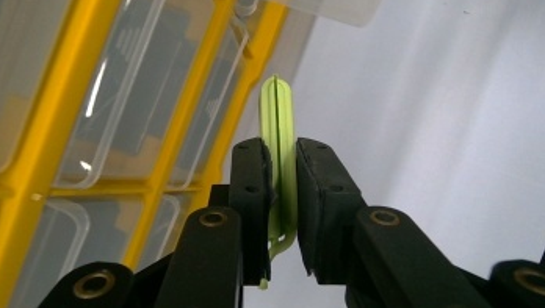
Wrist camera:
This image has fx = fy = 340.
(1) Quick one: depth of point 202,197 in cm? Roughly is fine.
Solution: Approximately 29 centimetres.
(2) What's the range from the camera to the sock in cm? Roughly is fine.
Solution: Not in view.
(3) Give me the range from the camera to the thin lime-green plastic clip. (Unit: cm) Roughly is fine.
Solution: Approximately 10 centimetres.
